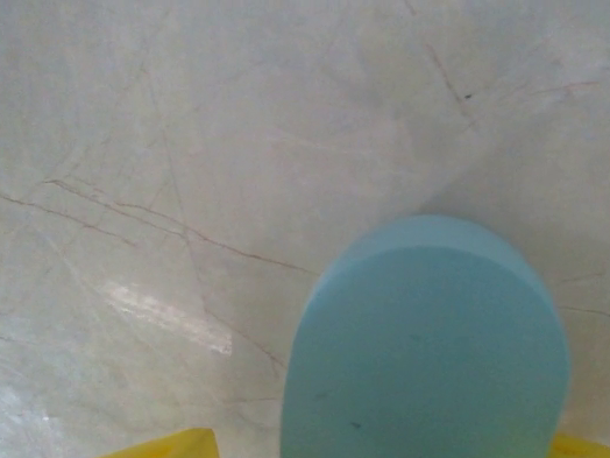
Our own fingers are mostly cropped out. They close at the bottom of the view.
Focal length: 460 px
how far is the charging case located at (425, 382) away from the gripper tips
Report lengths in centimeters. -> 3.4 cm.
